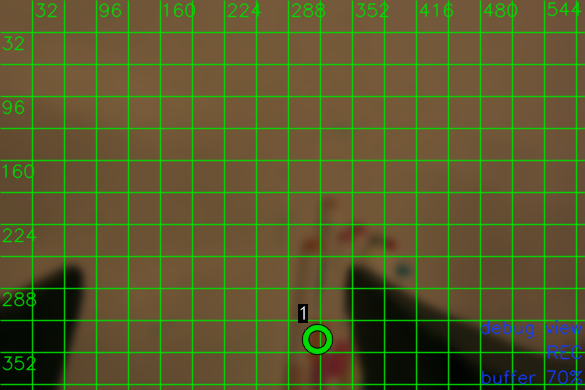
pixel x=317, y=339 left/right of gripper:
right
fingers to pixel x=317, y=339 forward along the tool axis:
6.8 centimeters
